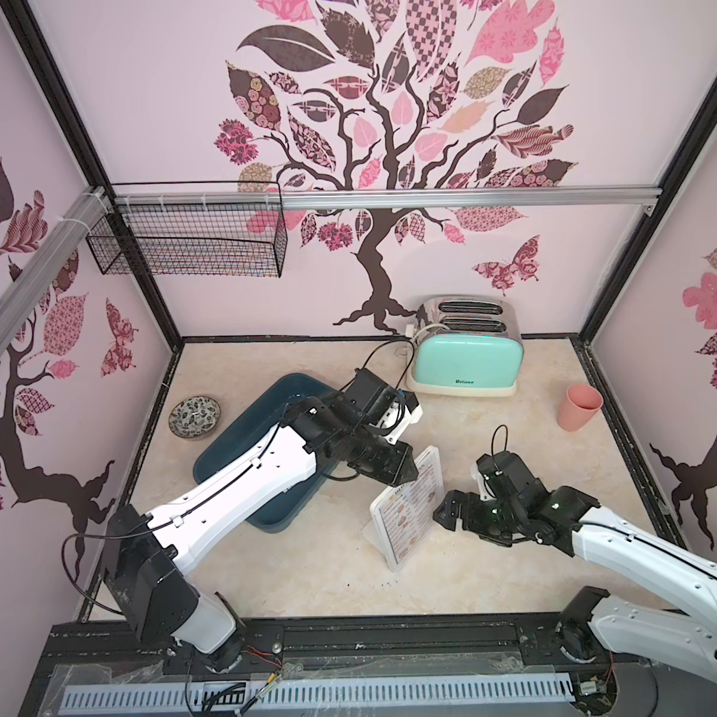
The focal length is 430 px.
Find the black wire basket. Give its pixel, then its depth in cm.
(175, 229), 96.3 cm
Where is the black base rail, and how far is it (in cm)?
(411, 650), 75.4 cm
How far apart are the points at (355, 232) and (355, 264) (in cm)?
8.8
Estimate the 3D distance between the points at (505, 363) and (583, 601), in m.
0.516
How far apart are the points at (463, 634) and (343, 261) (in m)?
0.857
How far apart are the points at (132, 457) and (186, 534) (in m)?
0.735
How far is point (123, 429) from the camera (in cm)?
96.5
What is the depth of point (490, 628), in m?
0.785
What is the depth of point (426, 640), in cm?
77.2
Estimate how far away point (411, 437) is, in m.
1.032
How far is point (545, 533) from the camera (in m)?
0.583
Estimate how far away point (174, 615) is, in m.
0.447
